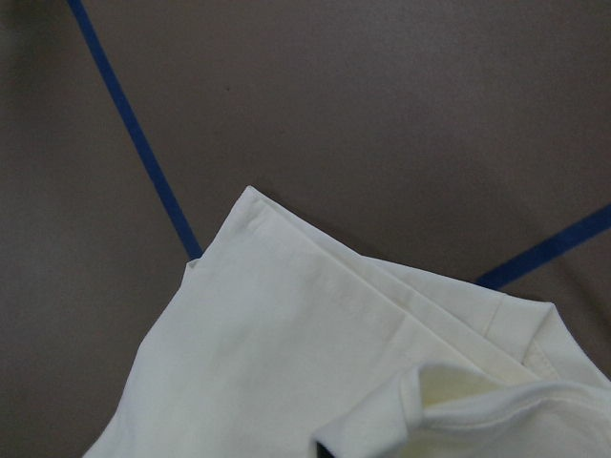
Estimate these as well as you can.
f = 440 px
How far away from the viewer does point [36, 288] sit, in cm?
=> 32.3 cm
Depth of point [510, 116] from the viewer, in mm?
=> 230 mm
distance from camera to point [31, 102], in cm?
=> 34.5 cm
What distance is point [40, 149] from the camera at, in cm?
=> 33.7 cm
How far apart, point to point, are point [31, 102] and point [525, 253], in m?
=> 0.365 m
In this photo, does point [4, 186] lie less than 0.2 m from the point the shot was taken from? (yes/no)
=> no
